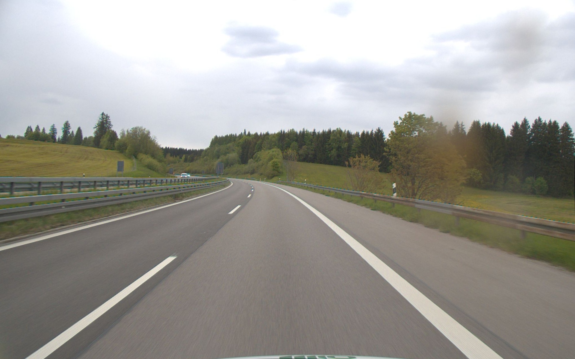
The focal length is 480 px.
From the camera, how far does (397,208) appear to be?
21170mm

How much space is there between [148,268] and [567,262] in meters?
7.32

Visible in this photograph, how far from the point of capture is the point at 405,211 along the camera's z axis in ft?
65.6

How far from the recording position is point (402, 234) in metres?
13.1

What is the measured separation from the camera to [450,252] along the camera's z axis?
10.00 meters

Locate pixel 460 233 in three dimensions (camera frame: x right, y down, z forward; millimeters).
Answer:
(4701, 1519, 13500)

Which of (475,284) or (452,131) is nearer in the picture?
(475,284)

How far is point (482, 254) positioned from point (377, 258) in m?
2.33

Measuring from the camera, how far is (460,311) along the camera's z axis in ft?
18.1

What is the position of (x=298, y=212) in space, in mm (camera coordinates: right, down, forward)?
(290, 1498, 21080)

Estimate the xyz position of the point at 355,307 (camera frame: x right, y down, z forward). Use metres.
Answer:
(0.75, 1.48, 5.76)

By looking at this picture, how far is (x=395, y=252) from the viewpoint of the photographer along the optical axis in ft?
32.5

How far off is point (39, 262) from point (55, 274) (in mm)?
1165

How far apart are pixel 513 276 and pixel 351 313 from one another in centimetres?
359

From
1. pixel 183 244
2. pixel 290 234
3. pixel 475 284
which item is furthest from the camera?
pixel 290 234

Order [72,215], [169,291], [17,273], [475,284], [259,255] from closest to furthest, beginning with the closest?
1. [169,291]
2. [475,284]
3. [17,273]
4. [259,255]
5. [72,215]

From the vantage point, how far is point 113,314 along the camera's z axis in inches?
210

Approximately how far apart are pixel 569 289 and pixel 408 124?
117ft

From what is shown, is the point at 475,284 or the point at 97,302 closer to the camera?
the point at 97,302

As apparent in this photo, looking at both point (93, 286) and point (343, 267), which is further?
point (343, 267)

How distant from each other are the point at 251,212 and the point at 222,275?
44.9 feet

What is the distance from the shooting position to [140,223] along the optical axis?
15997mm

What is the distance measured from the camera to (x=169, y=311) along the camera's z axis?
5.46 meters
